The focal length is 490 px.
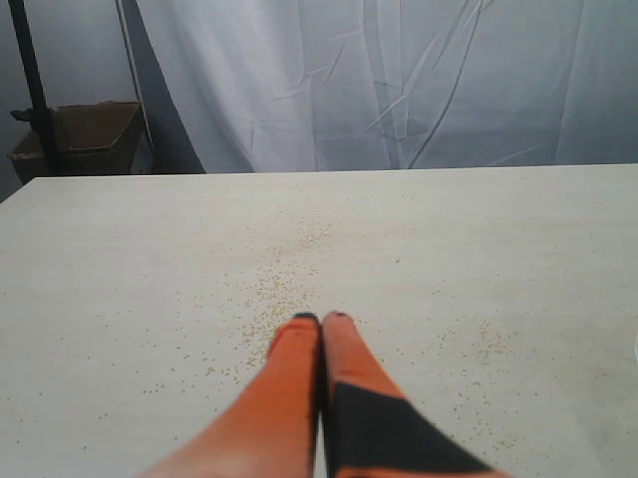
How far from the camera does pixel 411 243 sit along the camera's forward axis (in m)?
0.535

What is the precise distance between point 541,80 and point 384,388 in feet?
2.803

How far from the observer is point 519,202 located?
607 mm

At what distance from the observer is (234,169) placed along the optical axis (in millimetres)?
957

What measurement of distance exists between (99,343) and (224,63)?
571 mm

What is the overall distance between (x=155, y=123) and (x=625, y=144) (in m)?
0.897

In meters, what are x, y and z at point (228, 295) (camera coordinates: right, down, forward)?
(-0.084, 0.075, 0.468)

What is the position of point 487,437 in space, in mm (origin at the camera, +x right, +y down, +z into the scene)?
(111, 144, 322)

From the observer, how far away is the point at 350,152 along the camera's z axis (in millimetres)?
912

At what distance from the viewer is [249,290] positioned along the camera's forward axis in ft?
1.557

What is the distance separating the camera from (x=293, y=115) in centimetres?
87.9

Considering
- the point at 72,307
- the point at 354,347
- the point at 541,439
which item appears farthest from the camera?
the point at 72,307

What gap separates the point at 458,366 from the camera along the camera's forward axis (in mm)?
376

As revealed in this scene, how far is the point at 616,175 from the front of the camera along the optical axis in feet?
2.177

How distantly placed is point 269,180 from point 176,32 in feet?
1.140

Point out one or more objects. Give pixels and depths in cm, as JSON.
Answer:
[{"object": "cardboard box", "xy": [85, 139], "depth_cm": 104.2}]

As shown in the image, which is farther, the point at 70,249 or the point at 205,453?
the point at 70,249

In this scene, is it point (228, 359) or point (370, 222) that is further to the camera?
point (370, 222)
